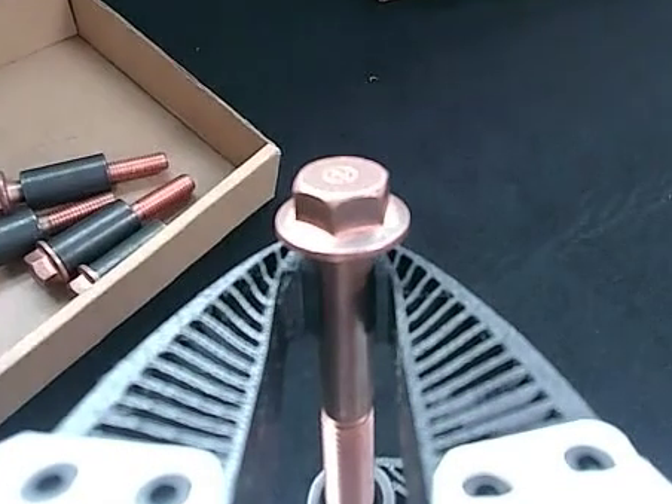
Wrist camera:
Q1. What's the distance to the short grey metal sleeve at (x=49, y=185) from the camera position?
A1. 37.2 cm.

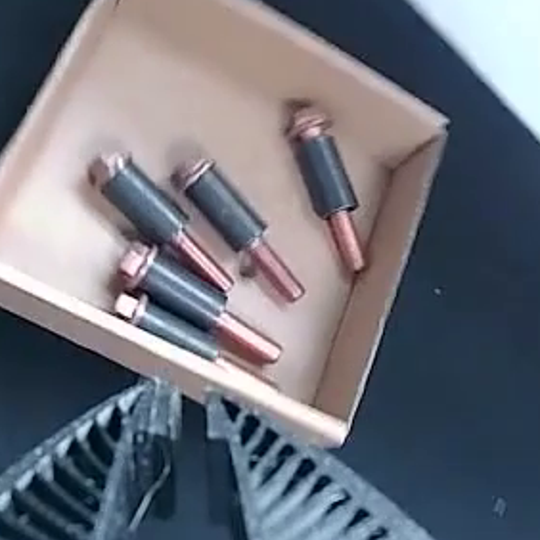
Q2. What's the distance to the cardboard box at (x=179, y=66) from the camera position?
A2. 38.5 cm.

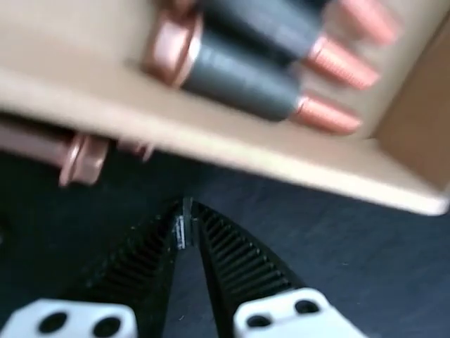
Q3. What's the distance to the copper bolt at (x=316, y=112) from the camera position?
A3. 12.9 cm.

